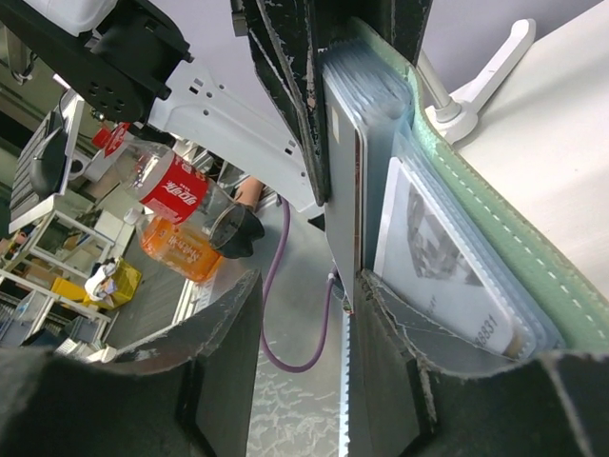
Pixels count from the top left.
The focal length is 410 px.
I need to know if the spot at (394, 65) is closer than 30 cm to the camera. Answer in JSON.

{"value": true}

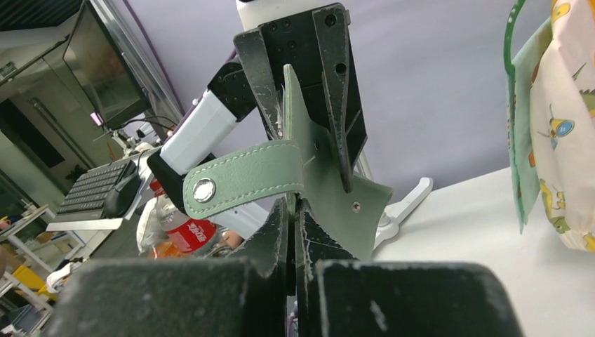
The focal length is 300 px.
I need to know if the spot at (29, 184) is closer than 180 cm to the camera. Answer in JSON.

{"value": false}

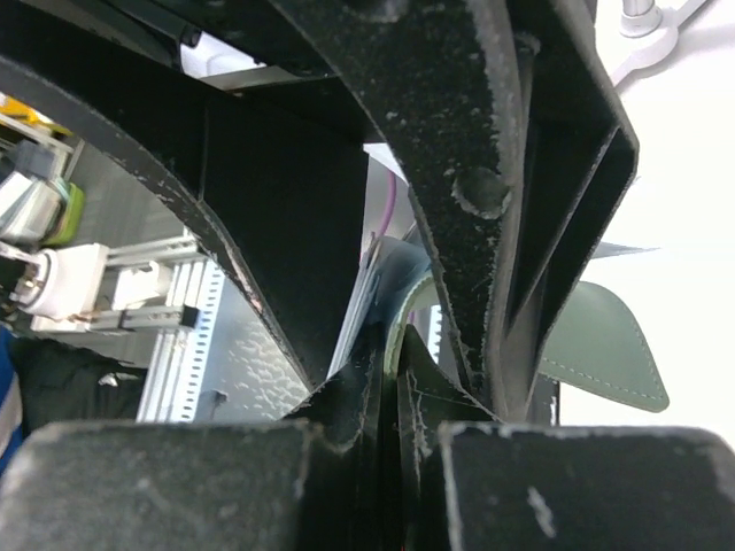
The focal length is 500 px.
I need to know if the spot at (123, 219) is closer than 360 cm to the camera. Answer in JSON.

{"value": true}

